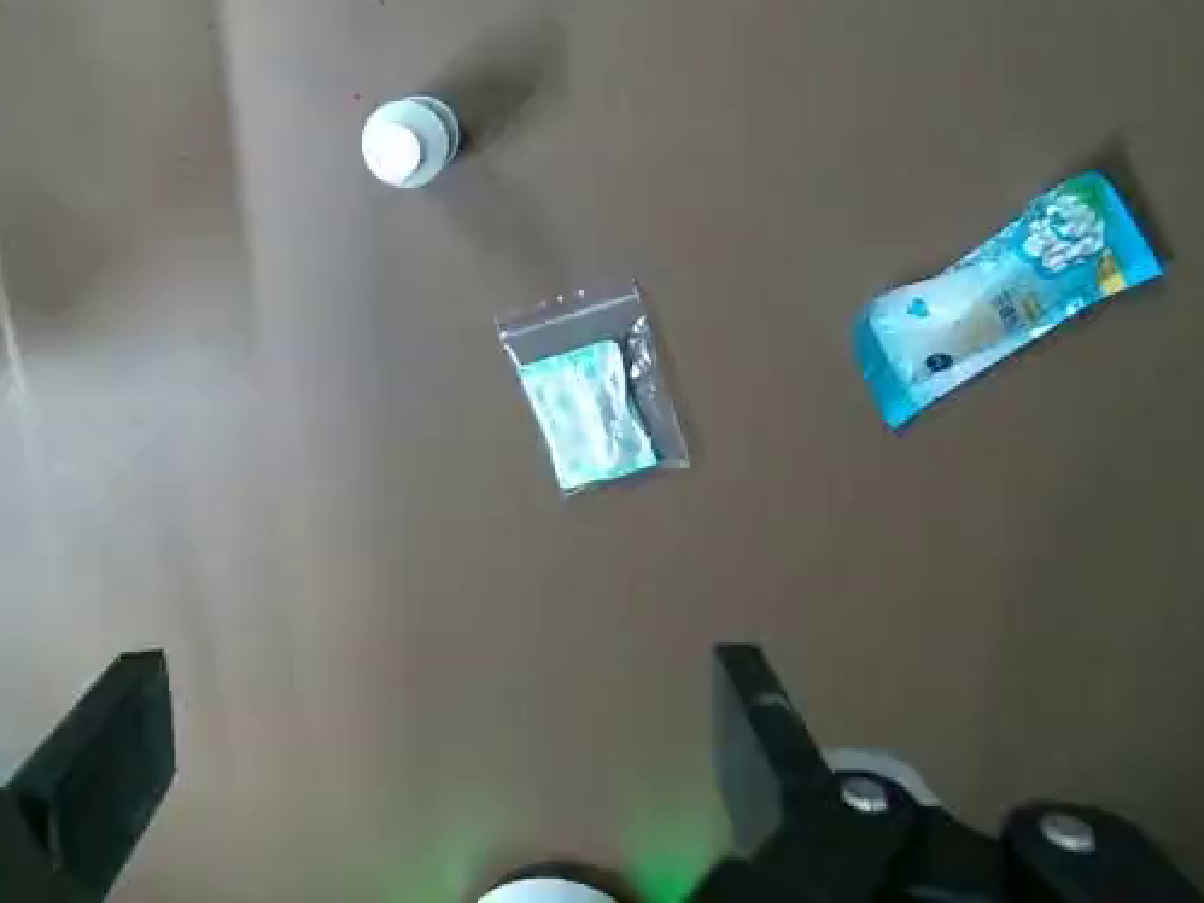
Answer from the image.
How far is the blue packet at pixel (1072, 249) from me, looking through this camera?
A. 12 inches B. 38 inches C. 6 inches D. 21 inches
D

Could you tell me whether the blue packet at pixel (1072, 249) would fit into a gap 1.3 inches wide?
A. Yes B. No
B

